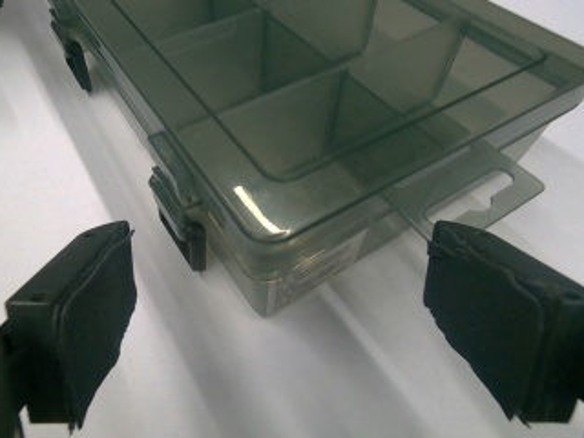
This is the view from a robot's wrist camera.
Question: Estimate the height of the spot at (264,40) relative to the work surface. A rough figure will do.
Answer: It's 3 cm up.

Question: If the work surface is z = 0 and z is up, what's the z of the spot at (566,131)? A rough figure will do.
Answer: Its height is 0 cm.

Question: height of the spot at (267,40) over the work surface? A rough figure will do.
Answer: Its height is 3 cm.

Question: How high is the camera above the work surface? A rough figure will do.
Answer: The camera is at 12 cm.

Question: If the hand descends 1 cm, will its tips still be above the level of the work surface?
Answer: yes

